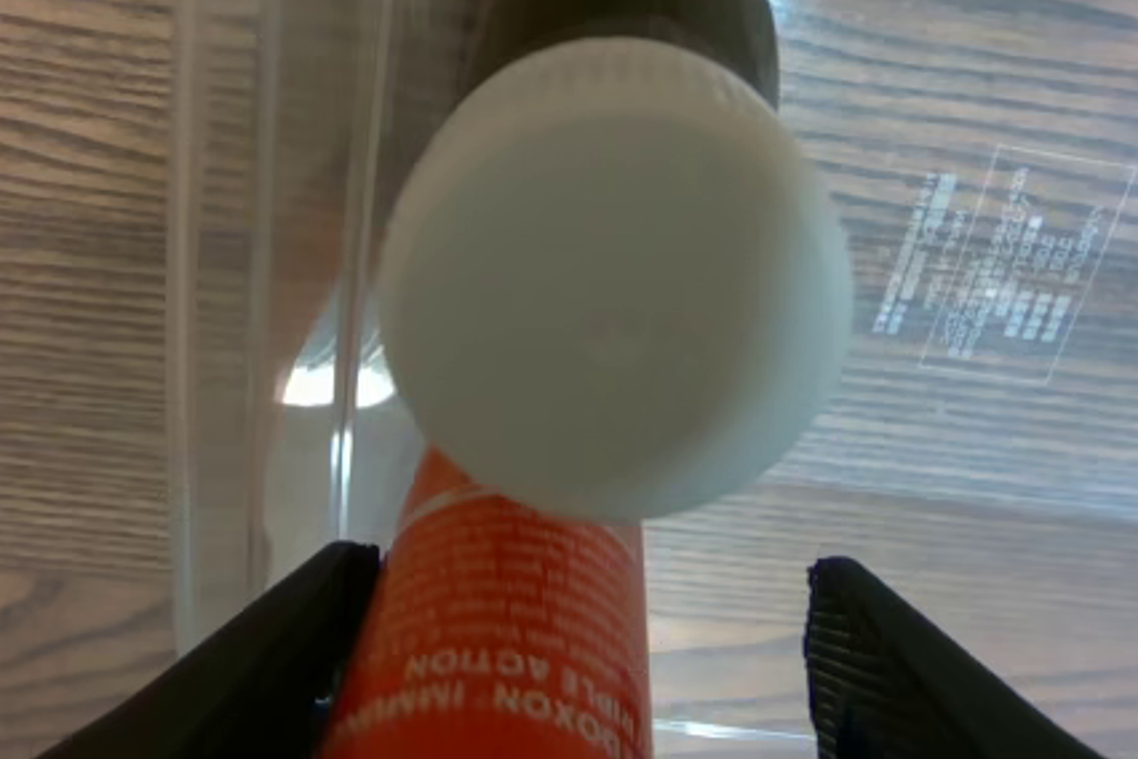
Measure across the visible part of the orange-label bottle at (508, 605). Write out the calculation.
Real size ≈ 2.6 cm
Opposite edges: (372, 605), (642, 605)
Apparent size = 642 - 372 = 270 px
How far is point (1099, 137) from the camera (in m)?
0.17
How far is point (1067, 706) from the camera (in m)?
0.22
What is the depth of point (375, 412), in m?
0.18
